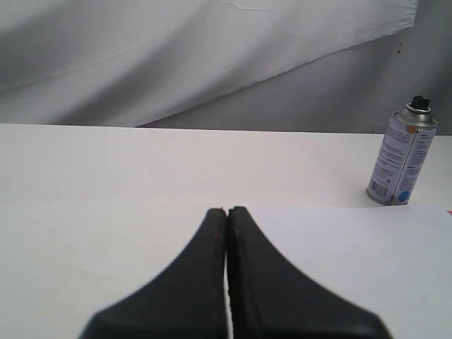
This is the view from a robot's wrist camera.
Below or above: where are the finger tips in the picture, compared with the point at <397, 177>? Below
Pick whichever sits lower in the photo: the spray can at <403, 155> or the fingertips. The fingertips
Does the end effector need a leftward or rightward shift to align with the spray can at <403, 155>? Right
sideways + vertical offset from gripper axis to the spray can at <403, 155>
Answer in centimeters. 24.9 centimeters to the right, 10.2 centimeters down
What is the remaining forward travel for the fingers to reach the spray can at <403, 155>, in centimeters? Approx. 35.9 centimeters
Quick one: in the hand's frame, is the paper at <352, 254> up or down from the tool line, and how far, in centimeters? 19.2 centimeters down
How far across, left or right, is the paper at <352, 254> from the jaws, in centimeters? 15.4 centimeters to the right
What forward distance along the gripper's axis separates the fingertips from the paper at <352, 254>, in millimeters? Approx. 255 millimeters
